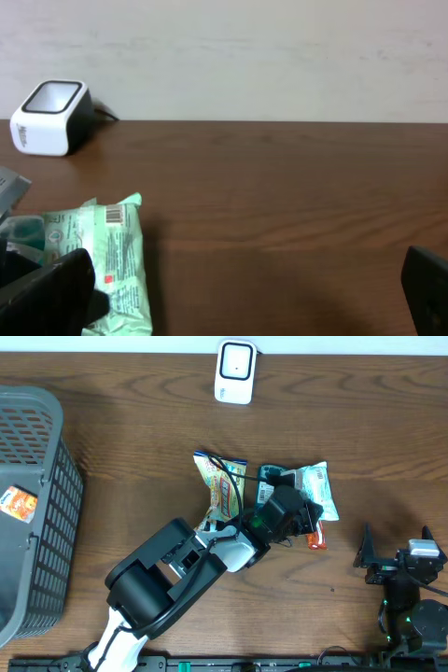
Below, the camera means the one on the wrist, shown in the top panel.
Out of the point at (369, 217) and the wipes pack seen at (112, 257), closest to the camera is the wipes pack seen at (112, 257).
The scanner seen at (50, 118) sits forty-six centimetres from the camera.
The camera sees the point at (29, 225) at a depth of twenty-eight centimetres.
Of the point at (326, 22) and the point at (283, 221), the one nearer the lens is the point at (283, 221).
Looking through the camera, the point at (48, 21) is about fifty-two centimetres away.
